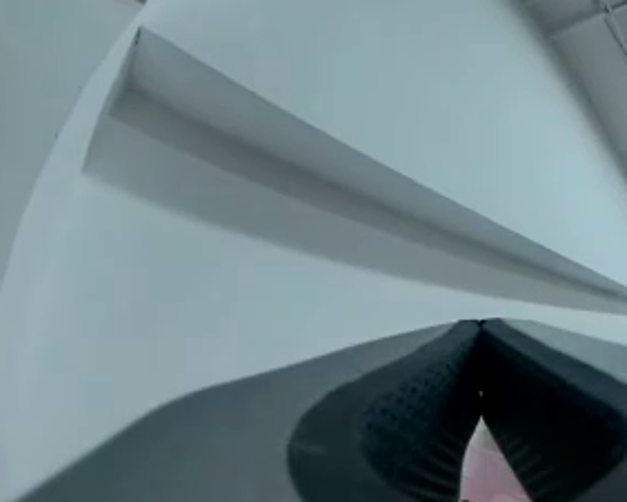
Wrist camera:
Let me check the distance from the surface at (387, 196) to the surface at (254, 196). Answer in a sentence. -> The vector from the surface at (387, 196) to the surface at (254, 196) has a length of 10.9 inches.
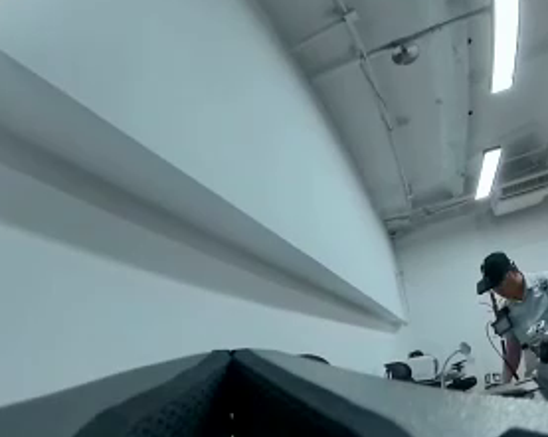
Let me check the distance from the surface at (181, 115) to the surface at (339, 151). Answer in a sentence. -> The vector from the surface at (181, 115) to the surface at (339, 151) has a length of 82.0 inches.
